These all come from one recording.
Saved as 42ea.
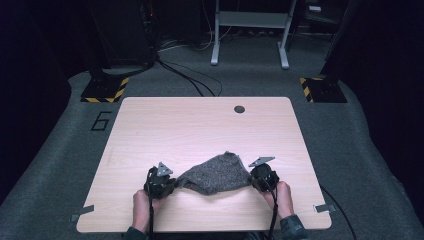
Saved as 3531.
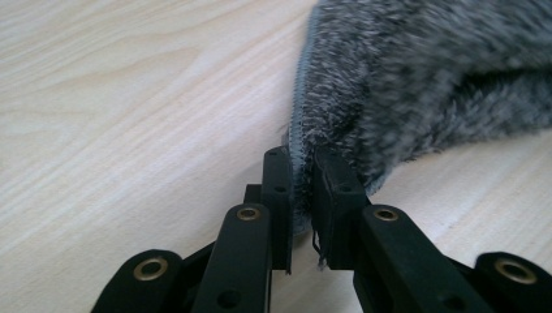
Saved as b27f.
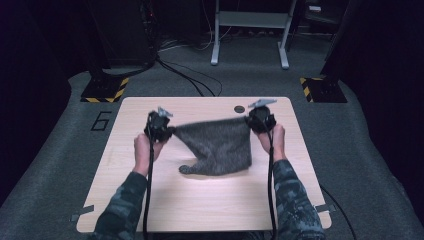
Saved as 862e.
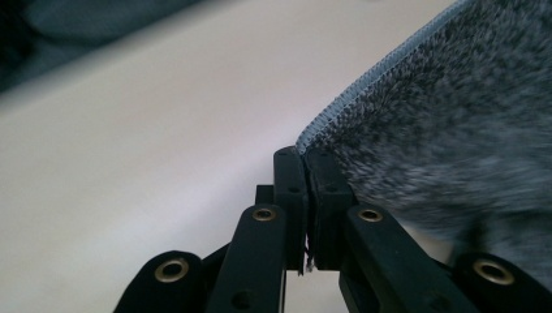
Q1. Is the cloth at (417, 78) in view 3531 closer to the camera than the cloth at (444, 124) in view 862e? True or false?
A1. True

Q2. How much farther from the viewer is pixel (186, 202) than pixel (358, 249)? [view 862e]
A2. 18.1cm

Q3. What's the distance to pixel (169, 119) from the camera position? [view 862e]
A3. 28.3cm

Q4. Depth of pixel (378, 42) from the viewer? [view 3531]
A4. 11.9cm

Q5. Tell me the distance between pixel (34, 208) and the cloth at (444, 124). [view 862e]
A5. 34.1cm

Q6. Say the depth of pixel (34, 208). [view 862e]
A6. 25.0cm

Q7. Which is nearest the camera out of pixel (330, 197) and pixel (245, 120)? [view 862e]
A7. Pixel (330, 197)

